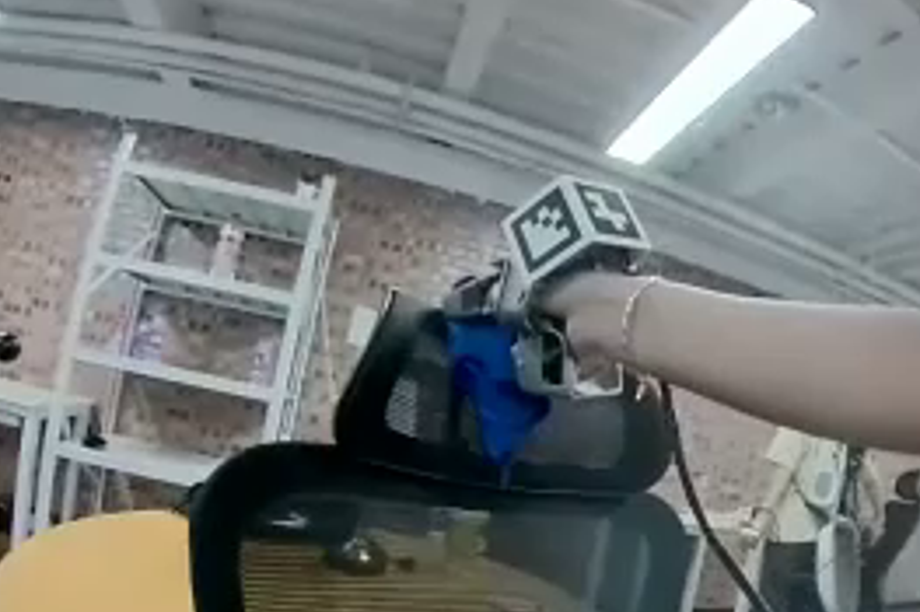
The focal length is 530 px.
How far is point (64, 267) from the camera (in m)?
2.56
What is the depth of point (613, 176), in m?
2.96
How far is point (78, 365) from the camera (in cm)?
251.5
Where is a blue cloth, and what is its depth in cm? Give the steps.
Pixel: (480, 344)
Edges: (465, 319), (526, 441)
Size in pixels = sqrt((526 - 465)^2 + (441 - 319)^2) = 136 px
True size ≈ 12.0 cm
Depth = focal length * true size / size in pixels = 530 * 12.0 / 136 = 46.8 cm
